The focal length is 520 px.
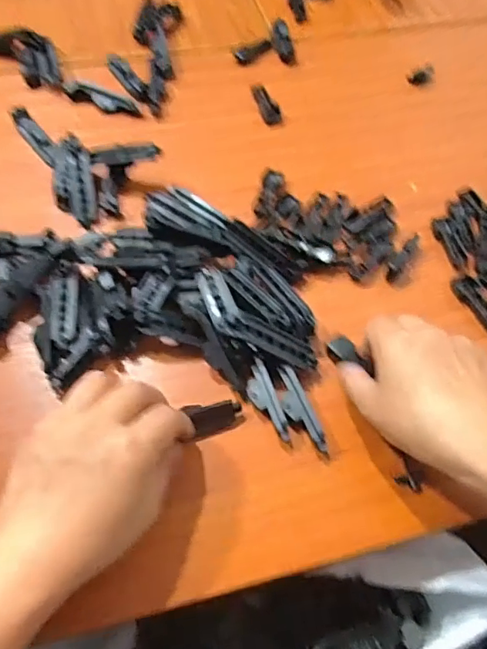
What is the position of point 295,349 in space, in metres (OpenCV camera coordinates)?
(0.036, 0.017, 0.360)

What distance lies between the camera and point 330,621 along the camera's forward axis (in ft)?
1.255

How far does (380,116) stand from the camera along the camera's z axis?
0.525 meters

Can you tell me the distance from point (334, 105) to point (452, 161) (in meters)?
0.131

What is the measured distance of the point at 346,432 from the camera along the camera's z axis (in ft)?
1.152

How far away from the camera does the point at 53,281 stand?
0.382m

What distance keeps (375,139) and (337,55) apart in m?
0.136

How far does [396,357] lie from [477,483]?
7.9 cm

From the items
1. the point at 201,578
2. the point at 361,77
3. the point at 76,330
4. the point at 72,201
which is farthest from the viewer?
the point at 361,77

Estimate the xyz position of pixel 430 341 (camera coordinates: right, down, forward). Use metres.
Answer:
(0.109, 0.010, 0.301)

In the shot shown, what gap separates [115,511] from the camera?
0.838 ft

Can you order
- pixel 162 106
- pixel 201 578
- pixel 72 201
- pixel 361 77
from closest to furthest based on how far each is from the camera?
1. pixel 201 578
2. pixel 72 201
3. pixel 162 106
4. pixel 361 77

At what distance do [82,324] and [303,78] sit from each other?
365 millimetres

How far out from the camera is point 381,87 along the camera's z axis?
0.551 m

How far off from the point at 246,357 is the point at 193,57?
14.45 inches

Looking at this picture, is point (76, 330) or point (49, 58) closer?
point (76, 330)

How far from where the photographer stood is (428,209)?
453 millimetres

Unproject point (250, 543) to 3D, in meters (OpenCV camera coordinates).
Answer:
(0.004, 0.133, 0.312)

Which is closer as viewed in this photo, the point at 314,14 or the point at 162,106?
the point at 162,106

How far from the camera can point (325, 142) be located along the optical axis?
1.622 ft

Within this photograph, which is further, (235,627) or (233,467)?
(235,627)

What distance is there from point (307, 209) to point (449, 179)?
0.141 meters

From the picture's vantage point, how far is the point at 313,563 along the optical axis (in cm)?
31.2
